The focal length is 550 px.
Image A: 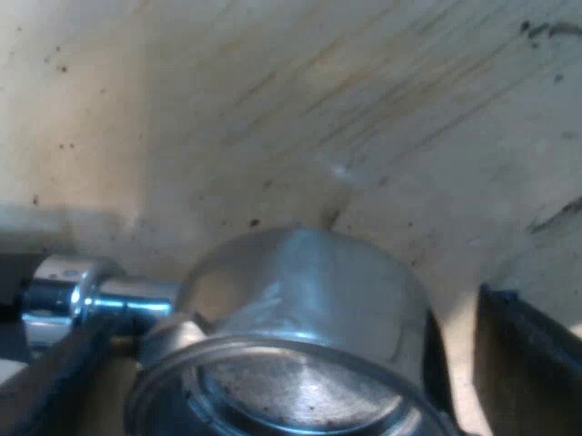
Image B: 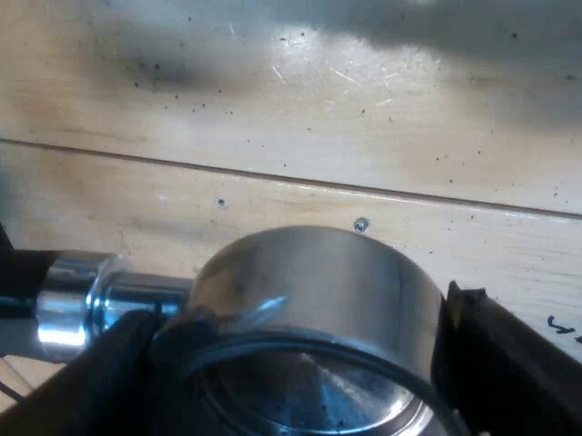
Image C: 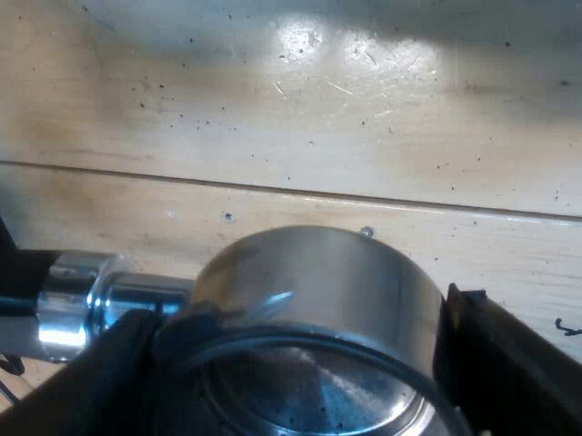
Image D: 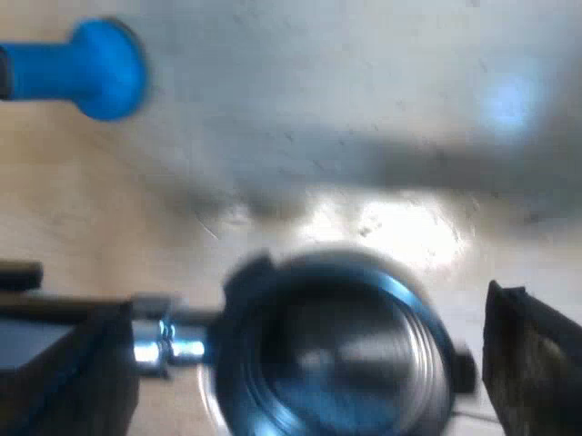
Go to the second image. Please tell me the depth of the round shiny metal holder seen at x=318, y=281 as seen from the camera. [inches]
3.8 inches.
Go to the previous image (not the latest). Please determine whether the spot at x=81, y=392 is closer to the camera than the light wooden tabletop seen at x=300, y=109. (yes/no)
Yes.
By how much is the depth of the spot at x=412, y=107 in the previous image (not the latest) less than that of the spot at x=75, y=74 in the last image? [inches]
2.6 inches.
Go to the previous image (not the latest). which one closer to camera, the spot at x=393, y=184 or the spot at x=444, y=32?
The spot at x=444, y=32.
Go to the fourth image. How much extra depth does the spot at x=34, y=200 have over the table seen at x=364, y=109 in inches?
4.3 inches.
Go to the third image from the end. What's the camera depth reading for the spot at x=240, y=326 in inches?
3.5 inches.
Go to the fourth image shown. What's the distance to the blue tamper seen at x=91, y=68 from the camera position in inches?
10.5 inches.
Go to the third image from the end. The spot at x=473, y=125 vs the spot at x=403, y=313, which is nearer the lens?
The spot at x=403, y=313.
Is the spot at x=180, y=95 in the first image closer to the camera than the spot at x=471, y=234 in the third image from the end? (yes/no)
Yes.
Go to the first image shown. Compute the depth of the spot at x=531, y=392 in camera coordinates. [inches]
3.6 inches.
